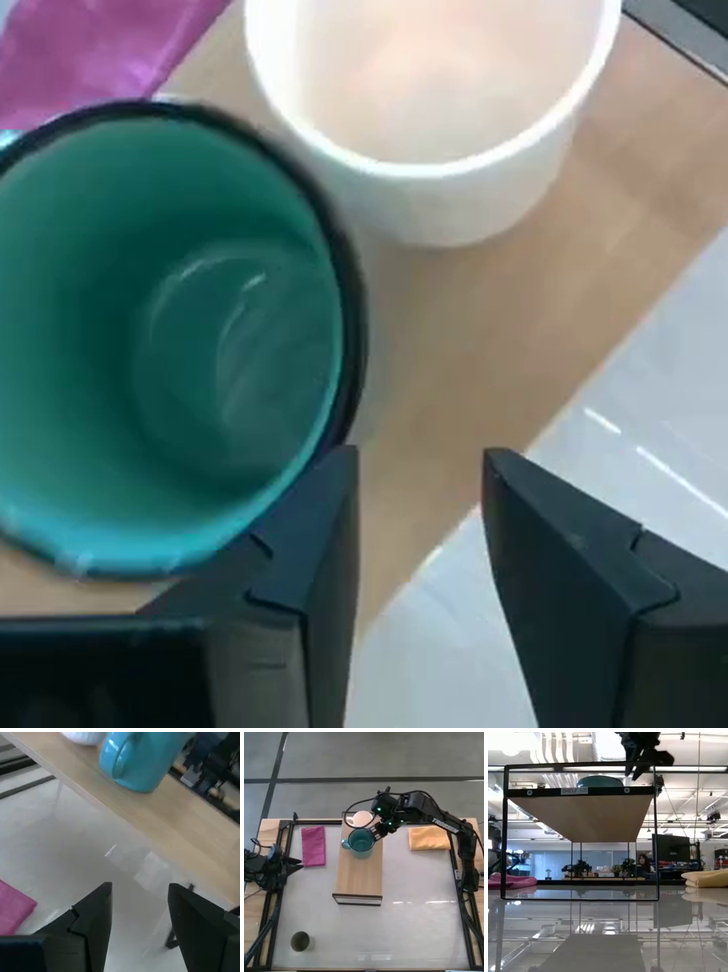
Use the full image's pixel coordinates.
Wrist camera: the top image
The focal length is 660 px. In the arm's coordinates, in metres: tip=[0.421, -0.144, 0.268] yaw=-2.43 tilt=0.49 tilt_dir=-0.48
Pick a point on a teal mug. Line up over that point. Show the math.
Teal mug: at (136, 385)
Spot straight below the gripper: (488, 443)
Error right in the picture ~ -0.113 m
Error up in the picture ~ 0.022 m
Picture right, in the arm's axes = (cos(yaw), sin(yaw)) = (cos(-2.43), sin(-2.43)) = (-0.757, -0.653)
Picture up, in the arm's axes = (-sin(yaw), cos(yaw)) = (0.653, -0.757)
Move = error right * picture right + error up * picture up = -0.113 * (-0.757, -0.653) + 0.022 * (0.653, -0.757) = (0.100, 0.057) m
Target = tip + move = (0.421, -0.144) + (0.100, 0.057) = (0.521, -0.087) m
Distance to move = sqrt(0.100**2 + 0.057**2) = 0.115 m
Lined up before moving (within 0.02 m)? 0.115 >= 0.02, so no
